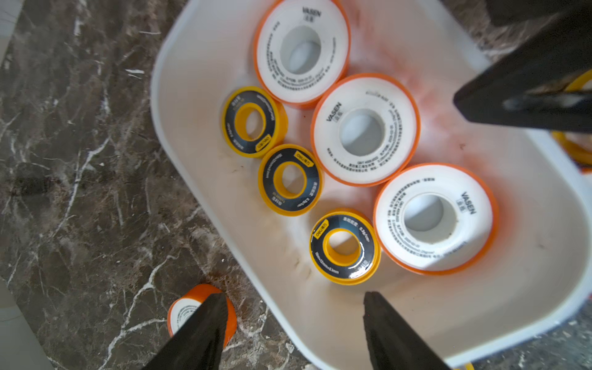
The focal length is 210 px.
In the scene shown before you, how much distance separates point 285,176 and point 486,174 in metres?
0.141

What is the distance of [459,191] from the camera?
13.1cm

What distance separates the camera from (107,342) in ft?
1.007

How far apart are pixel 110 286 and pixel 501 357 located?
43.5 centimetres

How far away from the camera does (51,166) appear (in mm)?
292

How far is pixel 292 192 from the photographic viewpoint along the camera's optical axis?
0.189m

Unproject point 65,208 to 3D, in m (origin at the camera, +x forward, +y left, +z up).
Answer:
(0.296, 0.326, -0.032)

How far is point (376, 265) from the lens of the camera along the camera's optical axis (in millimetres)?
157

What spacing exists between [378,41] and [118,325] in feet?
1.453

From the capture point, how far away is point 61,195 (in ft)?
0.965

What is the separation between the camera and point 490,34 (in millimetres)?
138

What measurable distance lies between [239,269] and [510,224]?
0.719 ft

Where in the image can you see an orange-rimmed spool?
[189,312]

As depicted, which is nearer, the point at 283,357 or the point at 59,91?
the point at 283,357

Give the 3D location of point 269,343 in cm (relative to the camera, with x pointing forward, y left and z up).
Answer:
(22.3, 2.6, -16.0)

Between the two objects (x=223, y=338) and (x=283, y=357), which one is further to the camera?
(x=283, y=357)

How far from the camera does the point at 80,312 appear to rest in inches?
12.50

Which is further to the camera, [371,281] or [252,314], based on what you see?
[252,314]
